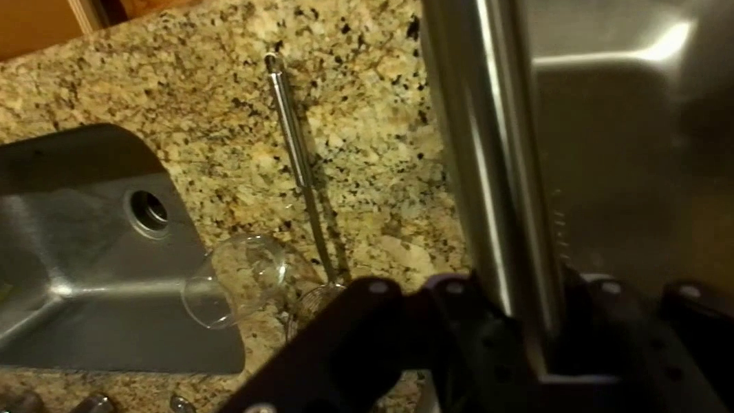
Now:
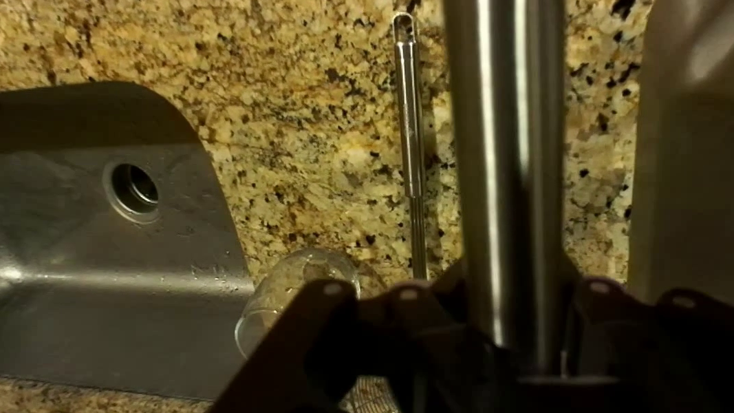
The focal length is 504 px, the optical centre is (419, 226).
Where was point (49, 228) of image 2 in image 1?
[88, 249]
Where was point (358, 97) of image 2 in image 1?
[257, 116]
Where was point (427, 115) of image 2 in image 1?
[304, 124]
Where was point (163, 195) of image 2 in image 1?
[170, 213]
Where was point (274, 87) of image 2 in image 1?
[201, 116]
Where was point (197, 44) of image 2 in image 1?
[145, 90]
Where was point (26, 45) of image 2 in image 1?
[37, 104]
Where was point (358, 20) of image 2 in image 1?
[245, 62]
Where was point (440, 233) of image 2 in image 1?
[334, 213]
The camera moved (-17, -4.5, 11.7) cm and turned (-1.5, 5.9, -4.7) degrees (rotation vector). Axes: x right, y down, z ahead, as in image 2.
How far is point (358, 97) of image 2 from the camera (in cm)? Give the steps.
In image 1: (257, 116)
Lens distortion: small
Without the rotation = (257, 116) rotated by (1.5, -5.9, 4.7) degrees = (207, 82)
Parallax in x = 207 - 358 = -151 px
Pixels from centre = 207 - 419 = -212 px
Depth = (focal length * move right - pixels from centre * move ahead) / parallax = (504 * (-17) - (-212) * 11.7) / (-151) = (-8568 - (-2480.4)) / (-151) = -6087.6 / (-151) = 40.3 cm
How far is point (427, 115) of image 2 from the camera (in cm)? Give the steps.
In image 1: (304, 124)
Lens distortion: small
Without the rotation = (304, 124) rotated by (1.5, -5.9, 4.7) degrees = (257, 95)
Parallax in x = 257 - 427 = -170 px
Pixels from centre = 257 - 419 = -162 px
Depth = (focal length * move right - pixels from centre * move ahead) / parallax = (504 * (-17) - (-162) * 11.7) / (-170) = (-8568 - (-1895.4)) / (-170) = -6672.6 / (-170) = 39.3 cm
